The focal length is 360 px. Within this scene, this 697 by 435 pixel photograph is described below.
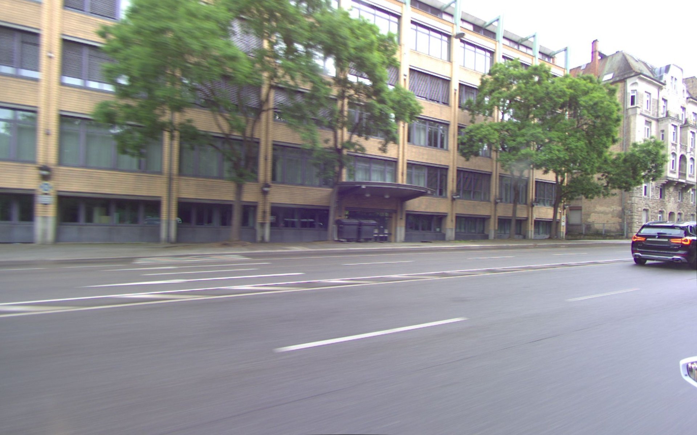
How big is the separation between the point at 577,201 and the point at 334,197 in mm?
35672

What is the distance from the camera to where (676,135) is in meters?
45.9

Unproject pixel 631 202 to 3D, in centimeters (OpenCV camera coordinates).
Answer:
(3210, -195, 4100)

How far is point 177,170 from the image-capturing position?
22.6 m

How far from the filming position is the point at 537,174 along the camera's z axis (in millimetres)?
40247

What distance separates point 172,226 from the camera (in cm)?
2215

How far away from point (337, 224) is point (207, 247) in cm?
834

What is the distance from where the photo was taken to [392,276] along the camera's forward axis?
906cm

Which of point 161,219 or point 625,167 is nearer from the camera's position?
point 161,219

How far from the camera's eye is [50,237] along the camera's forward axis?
19.3 m

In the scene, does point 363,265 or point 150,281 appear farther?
point 363,265

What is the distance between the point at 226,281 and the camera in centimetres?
803

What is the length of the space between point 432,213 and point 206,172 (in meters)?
20.1

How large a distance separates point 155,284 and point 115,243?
15461 mm

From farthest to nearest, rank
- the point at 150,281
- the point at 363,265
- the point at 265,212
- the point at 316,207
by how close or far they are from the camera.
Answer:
the point at 316,207 > the point at 265,212 > the point at 363,265 > the point at 150,281

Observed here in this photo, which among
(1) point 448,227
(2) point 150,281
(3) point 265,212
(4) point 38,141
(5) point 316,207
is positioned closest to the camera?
(2) point 150,281

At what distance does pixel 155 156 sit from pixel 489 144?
2652cm

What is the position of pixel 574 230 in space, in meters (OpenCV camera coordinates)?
(28.50, 1.28, 45.69)

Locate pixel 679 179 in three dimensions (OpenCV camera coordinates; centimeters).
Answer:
(4183, -491, 4553)

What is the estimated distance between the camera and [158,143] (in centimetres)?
2243

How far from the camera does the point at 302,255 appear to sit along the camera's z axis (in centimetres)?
1447

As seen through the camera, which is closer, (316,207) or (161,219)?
(161,219)

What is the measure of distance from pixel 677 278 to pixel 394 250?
1037 cm
